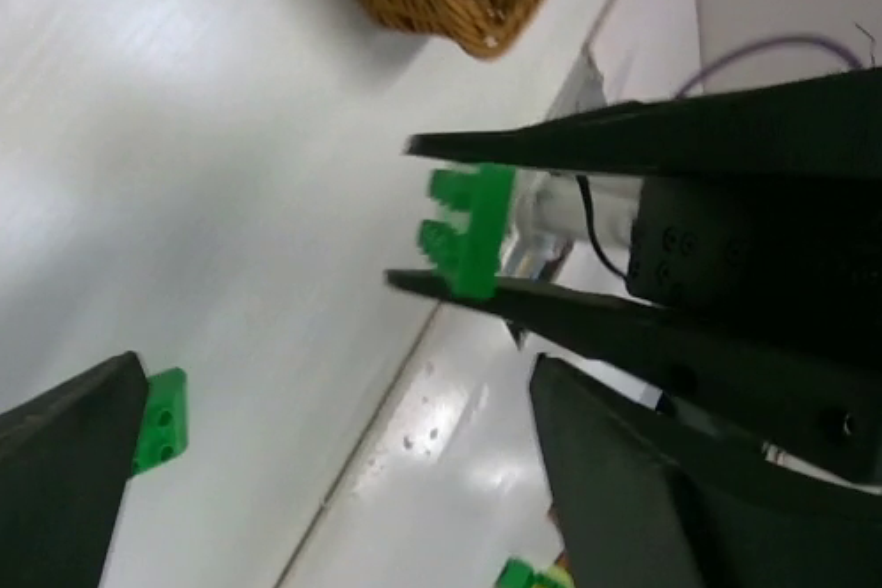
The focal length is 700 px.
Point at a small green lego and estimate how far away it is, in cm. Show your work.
Position in the image: (160, 443)
Edges: (158, 464), (176, 368)
Apparent span = sqrt((176 - 158)^2 + (464 - 368)^2) = 98 px
Real span ≈ 4.1 cm
Depth = focal length * real span / apparent span = 700 * 4.1 / 98 = 29.3 cm
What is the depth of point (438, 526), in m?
0.530
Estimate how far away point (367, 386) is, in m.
0.422
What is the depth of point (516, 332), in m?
0.552
